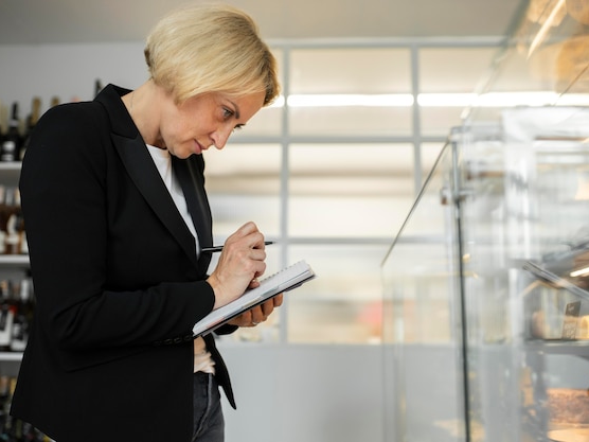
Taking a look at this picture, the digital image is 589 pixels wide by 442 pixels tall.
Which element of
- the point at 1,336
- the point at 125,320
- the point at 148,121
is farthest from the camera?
the point at 1,336

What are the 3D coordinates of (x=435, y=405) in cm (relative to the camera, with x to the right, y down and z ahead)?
(32, 41, 151)

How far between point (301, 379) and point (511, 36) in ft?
7.64

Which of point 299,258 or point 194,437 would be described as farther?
point 299,258

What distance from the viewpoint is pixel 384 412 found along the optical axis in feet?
9.75

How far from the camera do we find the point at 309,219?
323 centimetres

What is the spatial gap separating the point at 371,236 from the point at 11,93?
6.49 ft

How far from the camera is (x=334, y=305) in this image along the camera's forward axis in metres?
3.12

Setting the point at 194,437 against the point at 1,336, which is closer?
the point at 194,437

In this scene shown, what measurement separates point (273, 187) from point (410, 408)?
5.02 feet

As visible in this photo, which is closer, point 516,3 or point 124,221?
point 124,221

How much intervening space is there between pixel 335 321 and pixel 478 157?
2.02 metres

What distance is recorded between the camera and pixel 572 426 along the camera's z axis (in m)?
0.85

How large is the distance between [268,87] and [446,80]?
2.67 meters

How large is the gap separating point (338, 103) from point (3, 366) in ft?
6.70

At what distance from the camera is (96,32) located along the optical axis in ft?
11.1

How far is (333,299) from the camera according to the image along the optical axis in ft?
10.3

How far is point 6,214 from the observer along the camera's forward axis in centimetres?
323

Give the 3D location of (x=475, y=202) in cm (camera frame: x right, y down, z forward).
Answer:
(32, -3, 120)

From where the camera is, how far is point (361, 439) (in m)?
2.97

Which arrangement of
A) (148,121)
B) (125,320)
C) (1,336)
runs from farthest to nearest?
(1,336)
(148,121)
(125,320)

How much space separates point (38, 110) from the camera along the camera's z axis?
10.7ft

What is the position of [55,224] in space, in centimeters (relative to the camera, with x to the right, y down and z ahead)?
(-25, 0, 70)
